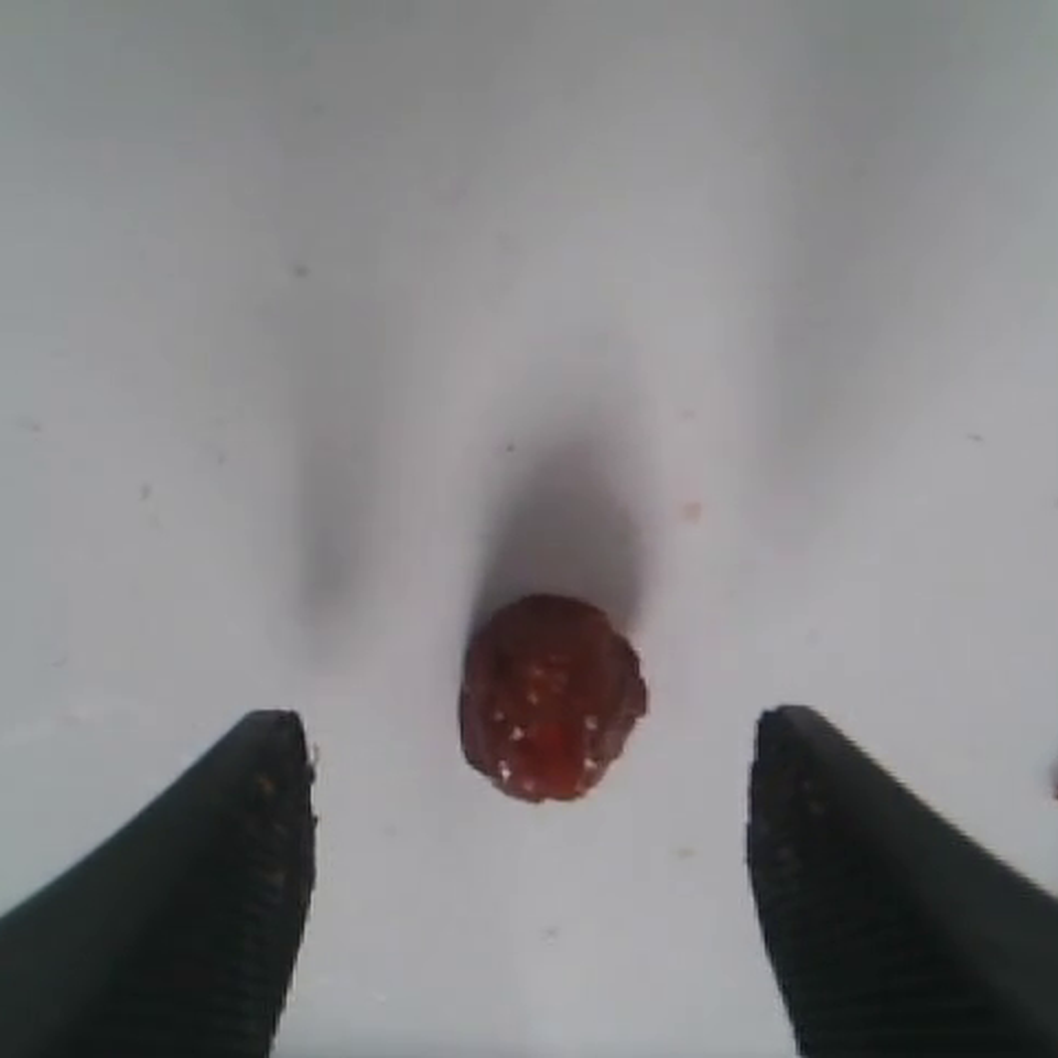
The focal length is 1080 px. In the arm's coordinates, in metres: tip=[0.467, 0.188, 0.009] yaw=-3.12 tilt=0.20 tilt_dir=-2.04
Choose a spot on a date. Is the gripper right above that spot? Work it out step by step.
Date: at (549, 695)
Spot straight below the gripper: (533, 776)
Offset right in the picture ≈ 0.002 m
Offset up in the picture ≈ 0.009 m
Picture right, in the arm's axes = (cos(yaw), sin(yaw)) = (cos(-3.12), sin(-3.12)) = (-1.000, -0.022)
Picture up, in the arm's axes = (-sin(yaw), cos(yaw)) = (0.022, -1.000)
Move = offset right * picture right + offset up * picture up = 0.002 * (-1.000, -0.022) + 0.009 * (0.022, -1.000) = (-0.002, -0.009) m
Target = tip + move = (0.467, 0.188) + (-0.002, -0.009) = (0.465, 0.179) m
Distance to move = sqrt((-0.002)^2 + (-0.009)^2) = 0.009 m
Lined up (within 0.02 m)? 0.009 < 0.02, so yes
